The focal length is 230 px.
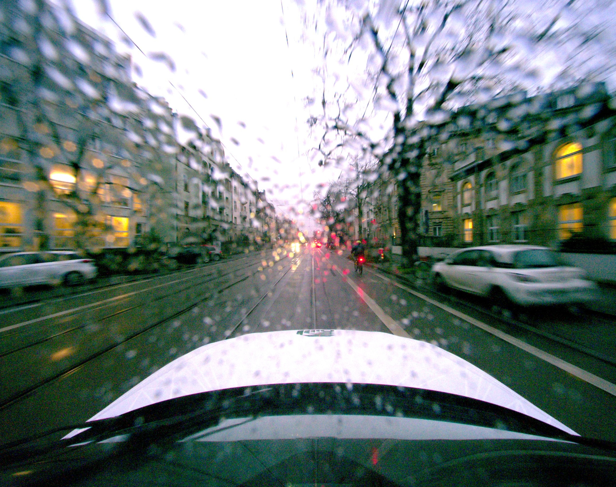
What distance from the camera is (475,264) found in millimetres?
5931

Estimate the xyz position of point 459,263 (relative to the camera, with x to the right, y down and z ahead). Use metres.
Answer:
(4.14, 0.59, 6.49)

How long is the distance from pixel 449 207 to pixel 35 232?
40.4 meters

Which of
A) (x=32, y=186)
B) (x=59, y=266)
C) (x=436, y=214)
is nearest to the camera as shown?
(x=59, y=266)

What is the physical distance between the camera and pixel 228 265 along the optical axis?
17.1m

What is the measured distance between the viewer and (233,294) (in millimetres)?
7034

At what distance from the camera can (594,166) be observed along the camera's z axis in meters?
12.2

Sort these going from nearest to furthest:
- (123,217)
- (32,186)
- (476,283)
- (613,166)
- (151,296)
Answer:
(476,283) → (151,296) → (613,166) → (32,186) → (123,217)

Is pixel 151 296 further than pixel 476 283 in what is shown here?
Yes

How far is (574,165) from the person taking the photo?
44.4 ft

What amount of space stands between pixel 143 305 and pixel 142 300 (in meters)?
0.69

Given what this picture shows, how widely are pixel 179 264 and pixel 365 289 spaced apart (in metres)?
13.1

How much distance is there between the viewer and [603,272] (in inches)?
276

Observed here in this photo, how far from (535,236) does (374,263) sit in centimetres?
1076

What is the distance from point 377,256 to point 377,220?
37569mm

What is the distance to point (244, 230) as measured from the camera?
2116 inches

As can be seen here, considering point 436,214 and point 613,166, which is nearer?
point 613,166

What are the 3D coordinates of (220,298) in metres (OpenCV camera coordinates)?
(-2.58, 1.58, 6.52)

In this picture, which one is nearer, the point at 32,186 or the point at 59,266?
the point at 59,266

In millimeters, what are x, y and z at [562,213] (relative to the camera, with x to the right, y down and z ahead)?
(15407, -1752, 14203)

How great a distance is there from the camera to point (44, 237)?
17.2 meters

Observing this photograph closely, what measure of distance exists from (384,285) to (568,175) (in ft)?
47.7

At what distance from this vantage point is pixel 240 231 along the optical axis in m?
53.2
